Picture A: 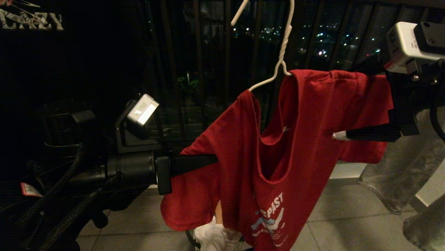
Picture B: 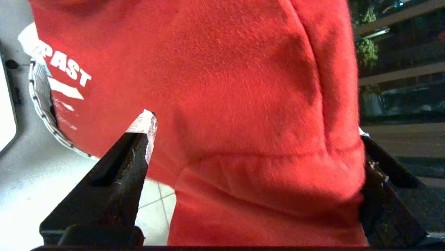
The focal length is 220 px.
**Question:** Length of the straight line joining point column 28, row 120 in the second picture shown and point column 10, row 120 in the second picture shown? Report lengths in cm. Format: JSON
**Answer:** {"result_cm": 7}

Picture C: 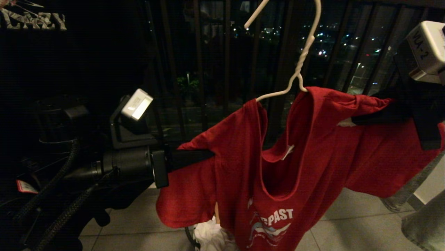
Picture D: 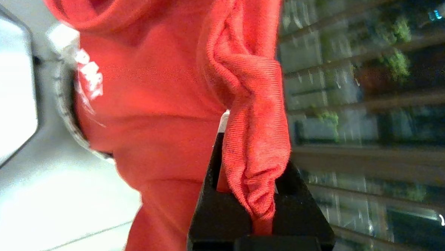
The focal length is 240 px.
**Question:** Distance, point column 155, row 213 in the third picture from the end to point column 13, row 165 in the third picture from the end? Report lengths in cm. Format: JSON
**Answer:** {"result_cm": 43}

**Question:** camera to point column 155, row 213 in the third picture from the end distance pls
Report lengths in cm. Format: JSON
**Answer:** {"result_cm": 81}

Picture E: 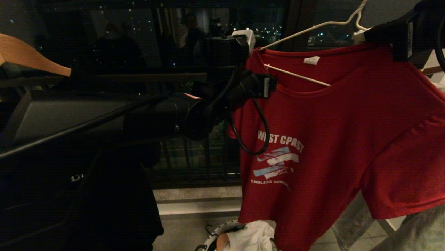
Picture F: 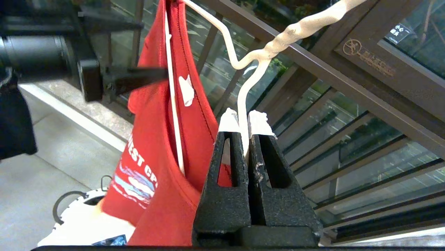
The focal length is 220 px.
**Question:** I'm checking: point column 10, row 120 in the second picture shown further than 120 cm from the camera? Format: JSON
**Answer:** {"result": false}

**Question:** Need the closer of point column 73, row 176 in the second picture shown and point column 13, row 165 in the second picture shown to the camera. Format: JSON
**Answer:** {"result": "point column 13, row 165 in the second picture shown"}

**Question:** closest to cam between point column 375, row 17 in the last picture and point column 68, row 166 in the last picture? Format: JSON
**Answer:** {"result": "point column 375, row 17 in the last picture"}

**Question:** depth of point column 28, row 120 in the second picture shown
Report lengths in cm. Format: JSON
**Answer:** {"result_cm": 57}

